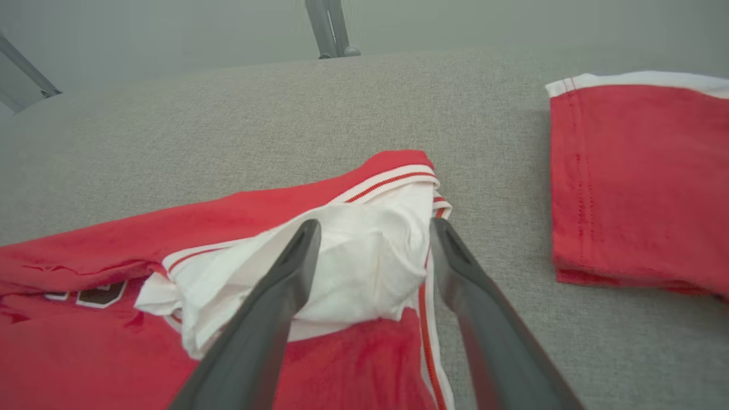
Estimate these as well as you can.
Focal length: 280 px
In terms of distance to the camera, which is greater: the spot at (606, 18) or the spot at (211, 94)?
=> the spot at (606, 18)
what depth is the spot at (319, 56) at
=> 24.5 inches
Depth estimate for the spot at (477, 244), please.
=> 6.4 inches
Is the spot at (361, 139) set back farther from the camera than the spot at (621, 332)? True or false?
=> true
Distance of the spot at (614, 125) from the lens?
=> 6.2 inches
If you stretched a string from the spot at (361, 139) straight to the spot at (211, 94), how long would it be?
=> 8.3 inches
